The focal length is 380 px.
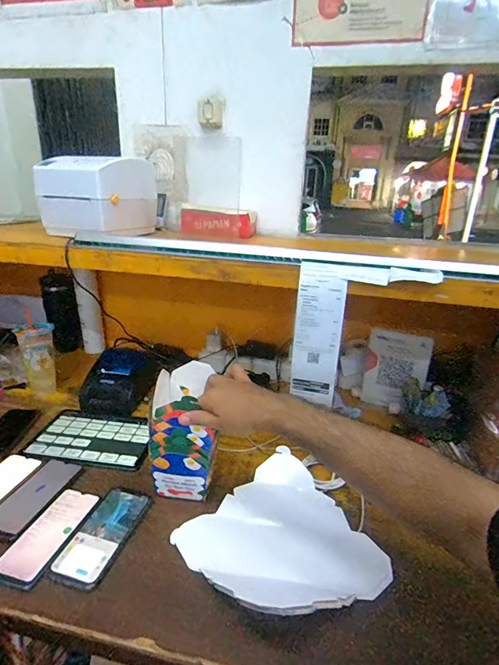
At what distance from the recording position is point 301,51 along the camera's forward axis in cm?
86.6

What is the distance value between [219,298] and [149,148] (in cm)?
44.6

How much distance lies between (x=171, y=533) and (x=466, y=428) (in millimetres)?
607

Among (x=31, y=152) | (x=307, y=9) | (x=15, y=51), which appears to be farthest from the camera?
(x=31, y=152)

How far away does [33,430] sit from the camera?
2.739 feet

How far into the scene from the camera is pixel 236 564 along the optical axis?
557 millimetres

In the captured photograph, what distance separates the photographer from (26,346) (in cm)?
89.6

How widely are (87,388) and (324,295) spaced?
0.630 metres

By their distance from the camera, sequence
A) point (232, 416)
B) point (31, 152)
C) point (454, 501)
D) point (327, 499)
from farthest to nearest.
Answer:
point (31, 152) → point (327, 499) → point (232, 416) → point (454, 501)

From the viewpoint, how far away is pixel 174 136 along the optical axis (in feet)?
3.245

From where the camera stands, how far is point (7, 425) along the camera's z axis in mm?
844

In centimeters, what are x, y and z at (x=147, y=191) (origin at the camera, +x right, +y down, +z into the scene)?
(-25.0, -34.5, 92.4)

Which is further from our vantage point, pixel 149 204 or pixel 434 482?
pixel 149 204

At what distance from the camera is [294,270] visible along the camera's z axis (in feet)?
2.140

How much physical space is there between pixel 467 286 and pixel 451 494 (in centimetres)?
33.6

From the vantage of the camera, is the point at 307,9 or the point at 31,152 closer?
the point at 307,9

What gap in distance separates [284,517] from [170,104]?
1.003 meters

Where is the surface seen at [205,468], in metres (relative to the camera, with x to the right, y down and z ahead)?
(-0.073, 0.227, 0.630)

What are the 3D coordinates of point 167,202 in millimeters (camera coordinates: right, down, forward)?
(-225, -358, 1041)

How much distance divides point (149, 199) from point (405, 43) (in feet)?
2.294

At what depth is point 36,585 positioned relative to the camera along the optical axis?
0.507 meters

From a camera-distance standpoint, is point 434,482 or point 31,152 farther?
point 31,152

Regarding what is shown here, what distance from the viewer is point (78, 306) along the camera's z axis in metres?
1.139
